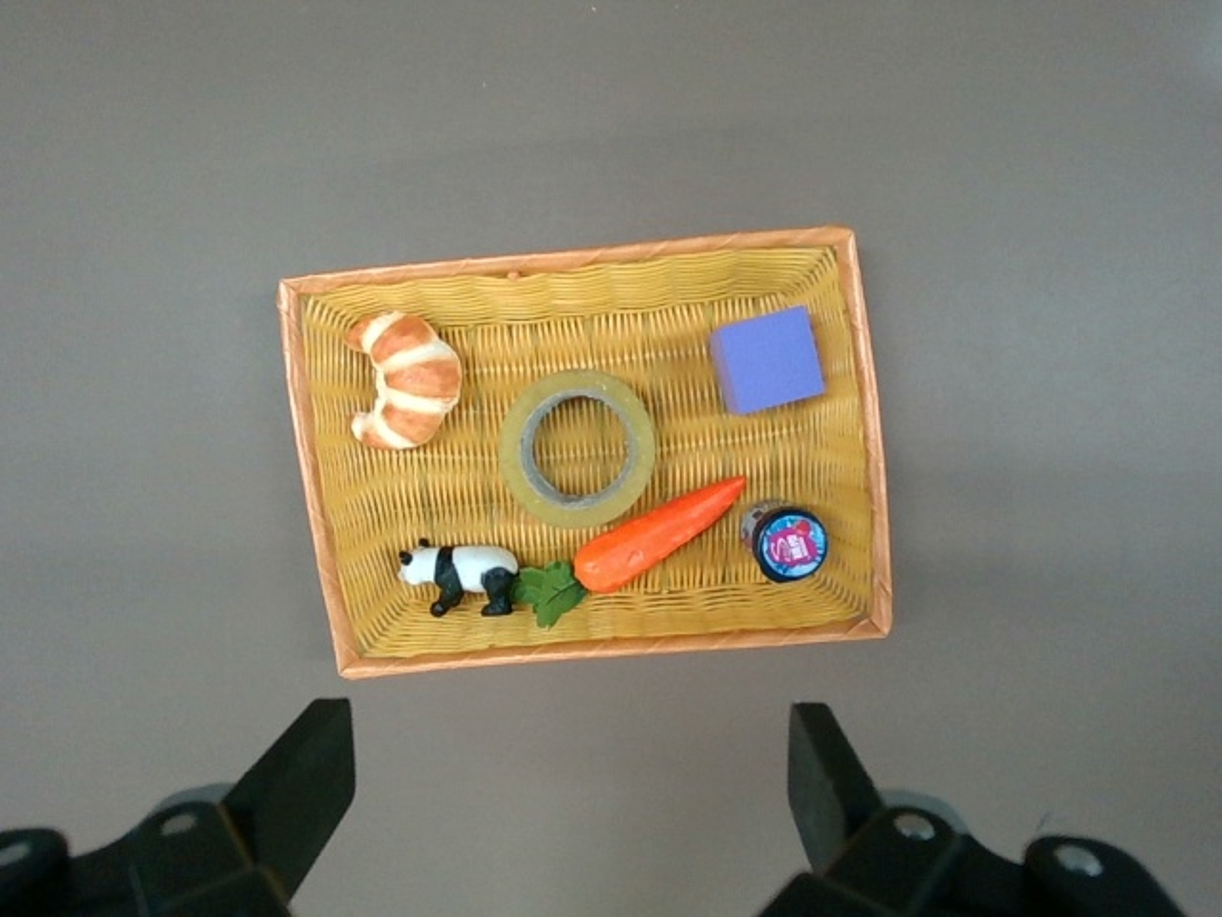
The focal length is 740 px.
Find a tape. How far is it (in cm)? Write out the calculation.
Position in the image: (566, 511)
Opposite edges: (577, 371), (577, 526)
Span in pixels = 526 − 371 = 155 px
True span ≈ 10.9 cm
Distance = focal length × true span ÷ span in pixels = 740 × 10.9 ÷ 155 = 52.0 cm
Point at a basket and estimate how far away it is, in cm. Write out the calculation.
Position in the image: (631, 314)
Opposite edges: (305, 482), (879, 428)
Span in pixels = √((879 − 305)² + (482 − 428)²) = 577 px
True span ≈ 39.7 cm
Distance = focal length × true span ÷ span in pixels = 740 × 39.7 ÷ 577 = 50.9 cm
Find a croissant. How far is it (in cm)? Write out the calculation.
Position in the image: (417, 367)
Opposite edges: (401, 313), (409, 447)
Span in pixels = √((409 − 401)² + (447 − 313)²) = 134 px
True span ≈ 9.5 cm
Distance = focal length × true span ÷ span in pixels = 740 × 9.5 ÷ 134 = 52.5 cm
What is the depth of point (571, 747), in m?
0.590
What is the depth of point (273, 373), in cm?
57.2
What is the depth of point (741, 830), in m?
0.592
